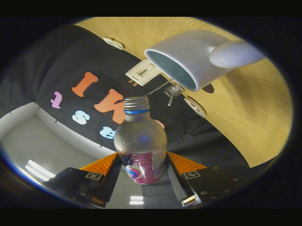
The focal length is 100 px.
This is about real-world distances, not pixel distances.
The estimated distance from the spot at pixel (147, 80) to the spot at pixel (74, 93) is 761 mm.
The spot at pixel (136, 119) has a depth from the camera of 102 mm.
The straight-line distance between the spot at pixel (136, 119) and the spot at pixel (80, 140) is 1818 mm.
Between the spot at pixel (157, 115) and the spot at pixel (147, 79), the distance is 711 mm.
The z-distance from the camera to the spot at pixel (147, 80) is 529 mm.
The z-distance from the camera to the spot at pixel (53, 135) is 1183 mm.
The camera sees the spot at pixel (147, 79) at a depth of 521 mm.
